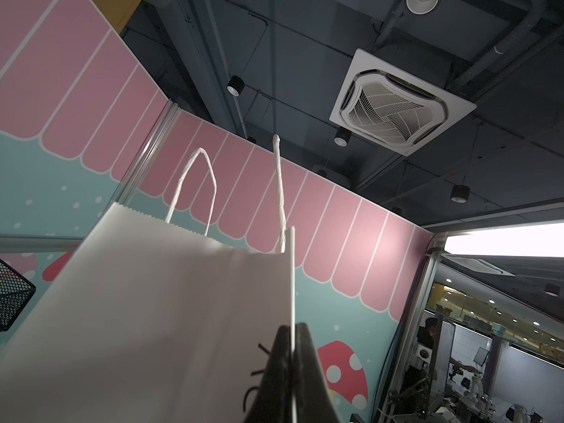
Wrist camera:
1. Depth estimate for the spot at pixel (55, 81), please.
about 0.501 m
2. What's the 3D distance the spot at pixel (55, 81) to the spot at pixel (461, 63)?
about 2.261 m
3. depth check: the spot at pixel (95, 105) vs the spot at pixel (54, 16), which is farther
the spot at pixel (95, 105)
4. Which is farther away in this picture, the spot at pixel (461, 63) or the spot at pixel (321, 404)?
the spot at pixel (461, 63)
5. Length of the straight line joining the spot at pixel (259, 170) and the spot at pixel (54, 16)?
about 0.557 m
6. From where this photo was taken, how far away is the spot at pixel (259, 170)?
about 0.823 m
